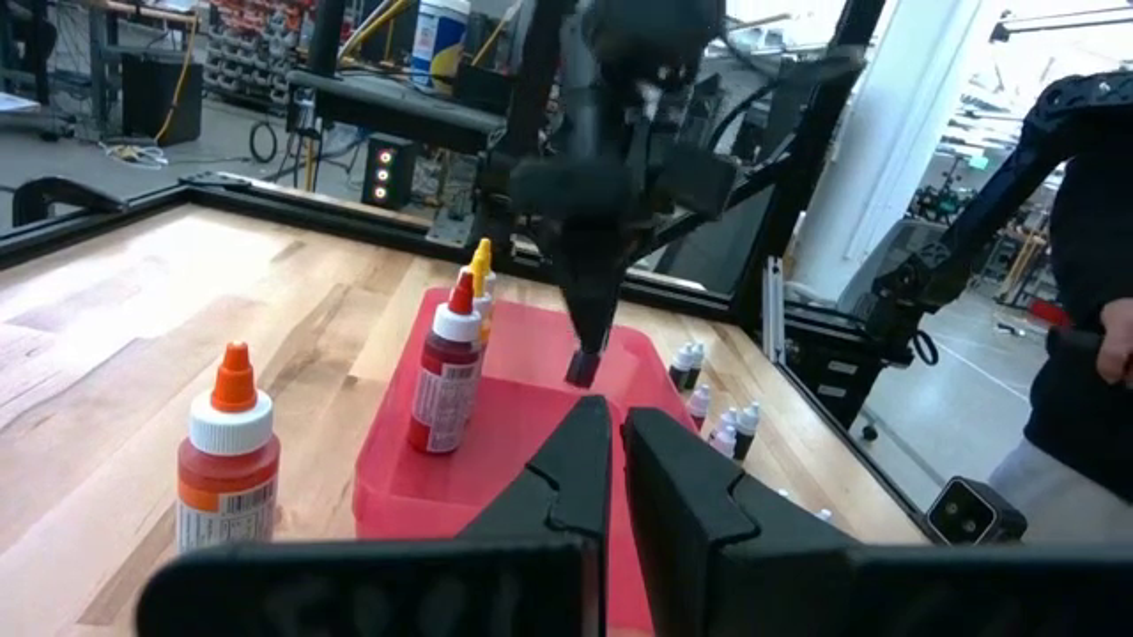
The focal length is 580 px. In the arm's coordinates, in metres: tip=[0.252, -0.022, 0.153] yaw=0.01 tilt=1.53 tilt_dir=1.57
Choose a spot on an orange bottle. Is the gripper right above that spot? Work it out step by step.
Orange bottle: at (229, 464)
Going straight down, the gripper lands: below the image
Gap right in the image ≈ -0.122 m
Gap up in the image ≈ 0.095 m
Image right, in the arm's axes = (cos(yaw), sin(yaw)) = (cos(0.01), sin(0.01)) = (1.000, 0.010)
Image up, in the arm's axes = (-sin(yaw), cos(yaw)) = (-0.010, 1.000)
Move = gap right * image right + gap up * image up = -0.122 * (1.000, 0.010) + 0.095 * (-0.010, 1.000) = (-0.123, 0.094) m
Target = tip + move = (0.252, -0.022) + (-0.123, 0.094) = (0.129, 0.072) m
Length of the move = sqrt((-0.123)^2 + 0.094^2) = 0.155 m
Lined up (within 0.02 m)? 0.155 >= 0.02, so no
